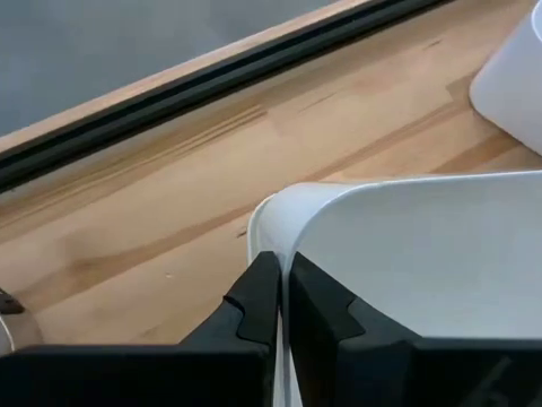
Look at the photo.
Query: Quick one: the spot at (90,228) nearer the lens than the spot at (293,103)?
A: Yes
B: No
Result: A
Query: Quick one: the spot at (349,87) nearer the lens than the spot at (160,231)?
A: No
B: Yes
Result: A
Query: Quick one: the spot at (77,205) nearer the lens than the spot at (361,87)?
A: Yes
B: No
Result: A
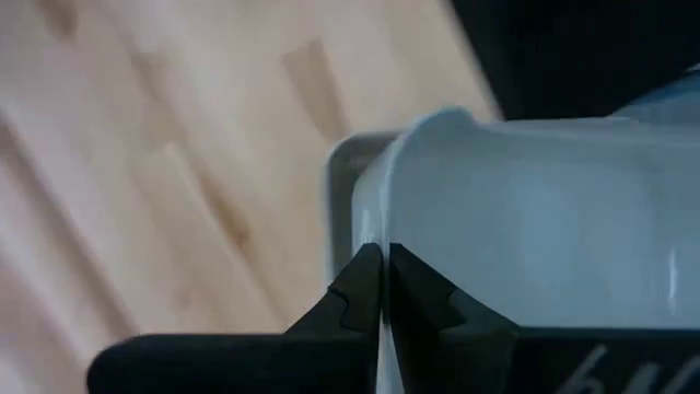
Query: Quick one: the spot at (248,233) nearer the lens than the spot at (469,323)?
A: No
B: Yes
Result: A
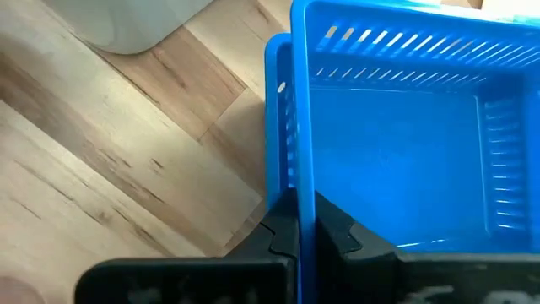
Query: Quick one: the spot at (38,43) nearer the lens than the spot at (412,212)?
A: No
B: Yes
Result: B
